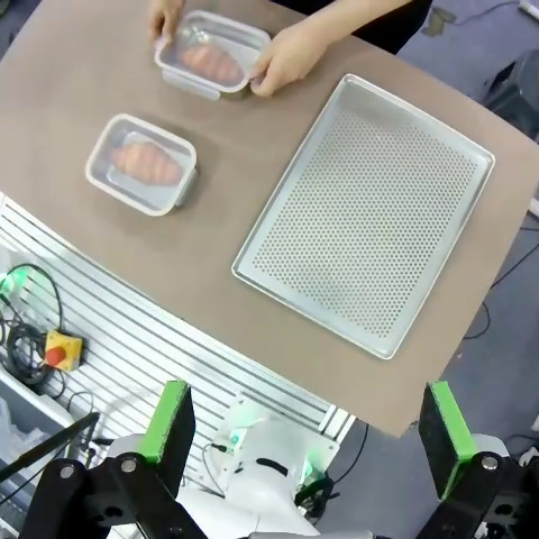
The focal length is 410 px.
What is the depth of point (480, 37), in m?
1.54
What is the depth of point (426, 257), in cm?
66.3
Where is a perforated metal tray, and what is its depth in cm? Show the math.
Position in the image: (371, 217)
Opposite edges: (287, 170), (446, 260)
Size in the image = √((446 - 287)² + (260 - 170)²) = 183 px
True size ≈ 30.8 cm
Depth = focal length × true size / size in the image = 410 × 30.8 / 183 = 69.0 cm
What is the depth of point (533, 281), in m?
1.53
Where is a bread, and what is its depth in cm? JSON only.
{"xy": [145, 164], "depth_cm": 63.7}
